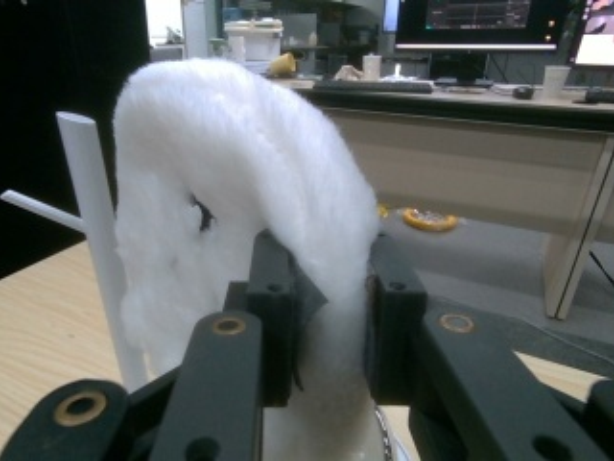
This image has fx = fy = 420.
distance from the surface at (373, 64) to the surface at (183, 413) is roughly six feet
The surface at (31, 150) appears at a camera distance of three feet.
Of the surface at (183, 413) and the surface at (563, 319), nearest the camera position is the surface at (183, 413).
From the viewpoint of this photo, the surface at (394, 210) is eight feet away.
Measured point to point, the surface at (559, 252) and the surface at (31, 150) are six feet apart.
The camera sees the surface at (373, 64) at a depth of six feet.
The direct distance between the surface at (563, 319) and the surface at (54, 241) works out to six feet.
